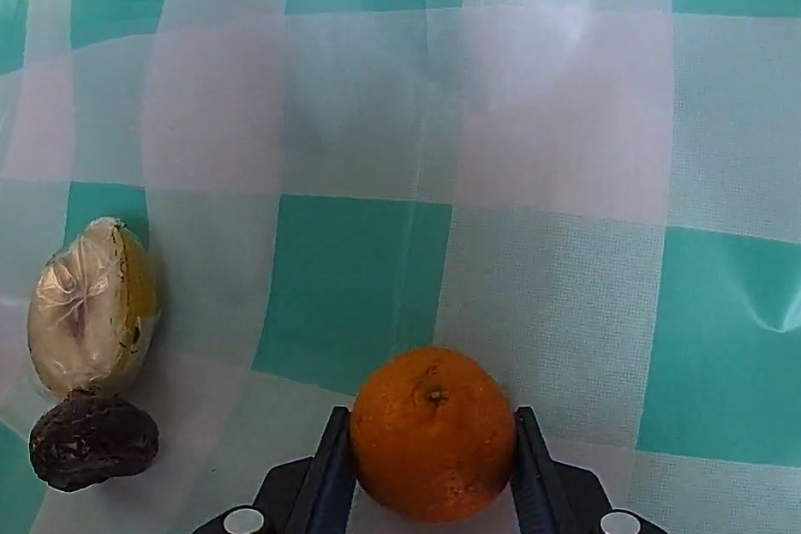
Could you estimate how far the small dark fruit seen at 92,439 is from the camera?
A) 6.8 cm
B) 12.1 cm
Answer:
B)
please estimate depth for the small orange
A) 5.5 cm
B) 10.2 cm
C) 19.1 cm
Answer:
B)
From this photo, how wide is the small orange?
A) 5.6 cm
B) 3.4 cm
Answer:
B)
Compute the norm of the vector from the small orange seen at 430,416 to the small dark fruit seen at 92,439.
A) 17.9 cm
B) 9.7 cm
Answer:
B)
